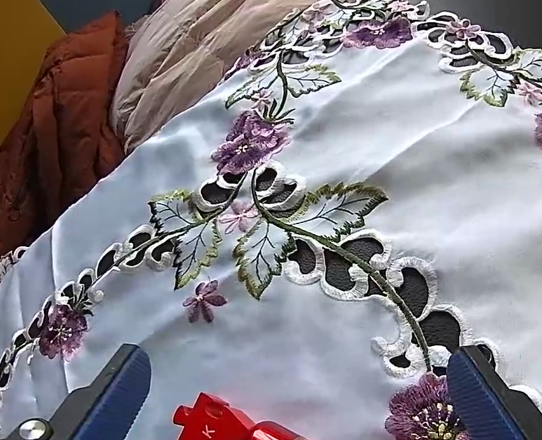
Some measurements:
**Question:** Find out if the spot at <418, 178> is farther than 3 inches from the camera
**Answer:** yes

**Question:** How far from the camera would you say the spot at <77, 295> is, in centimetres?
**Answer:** 28.6 centimetres

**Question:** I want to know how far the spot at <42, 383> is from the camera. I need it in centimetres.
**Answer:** 25.1 centimetres

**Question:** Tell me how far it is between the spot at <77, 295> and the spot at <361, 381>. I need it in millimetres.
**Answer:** 234 millimetres

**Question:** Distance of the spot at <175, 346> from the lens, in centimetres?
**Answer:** 21.6 centimetres

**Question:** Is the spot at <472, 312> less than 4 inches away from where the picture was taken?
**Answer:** no

